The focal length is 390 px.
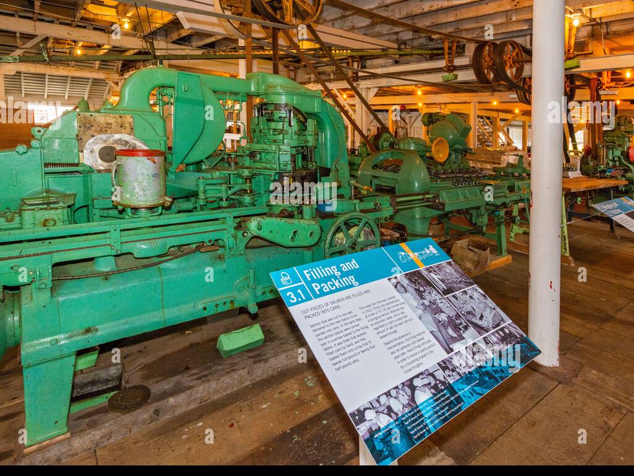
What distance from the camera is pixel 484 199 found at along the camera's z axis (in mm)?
5162

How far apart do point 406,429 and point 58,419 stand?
193 cm

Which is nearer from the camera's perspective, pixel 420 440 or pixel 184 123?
pixel 420 440

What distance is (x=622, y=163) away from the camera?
8.08 m

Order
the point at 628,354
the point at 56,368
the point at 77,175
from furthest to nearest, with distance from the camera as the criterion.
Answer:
1. the point at 628,354
2. the point at 77,175
3. the point at 56,368

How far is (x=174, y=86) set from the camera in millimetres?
2697

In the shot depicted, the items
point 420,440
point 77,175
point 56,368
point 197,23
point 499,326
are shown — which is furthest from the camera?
point 197,23

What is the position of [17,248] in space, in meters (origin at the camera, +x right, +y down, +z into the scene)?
(-1.51, 0.05, 1.93)

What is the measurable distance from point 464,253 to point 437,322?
3.94 meters

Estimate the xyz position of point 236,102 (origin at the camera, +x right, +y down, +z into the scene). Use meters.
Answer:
(-0.67, -1.13, 3.20)

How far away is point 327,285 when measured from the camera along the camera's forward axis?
1451 millimetres

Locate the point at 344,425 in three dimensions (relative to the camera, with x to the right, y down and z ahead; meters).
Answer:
(0.16, 1.12, 2.39)

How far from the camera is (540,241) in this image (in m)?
2.74

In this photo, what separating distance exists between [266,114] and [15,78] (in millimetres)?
11296

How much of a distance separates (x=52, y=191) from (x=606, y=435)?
138 inches

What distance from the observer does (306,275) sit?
1437 millimetres

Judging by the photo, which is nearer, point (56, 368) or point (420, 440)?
point (420, 440)

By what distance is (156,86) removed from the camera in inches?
103

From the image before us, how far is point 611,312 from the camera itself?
3.90 m

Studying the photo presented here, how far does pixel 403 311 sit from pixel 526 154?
1151 centimetres

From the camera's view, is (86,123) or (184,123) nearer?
(86,123)

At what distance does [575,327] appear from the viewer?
3591 millimetres

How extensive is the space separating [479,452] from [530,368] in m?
1.02
